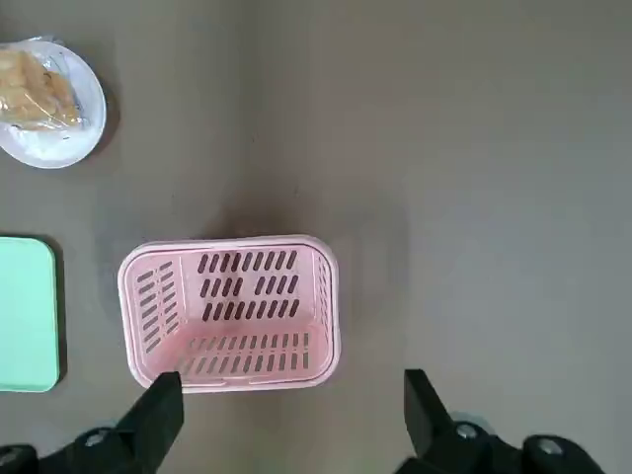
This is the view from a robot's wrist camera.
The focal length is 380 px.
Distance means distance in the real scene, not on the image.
(1) Measure how far point column 104, row 157 and point column 98, row 187 are from each other.
Solution: About 1.9 inches.
(2) I'd like the distance from the camera to point column 347, row 184.
Solution: About 23.9 inches.
(3) what is distance of point column 202, row 139 to the camera
Solution: About 23.5 inches.
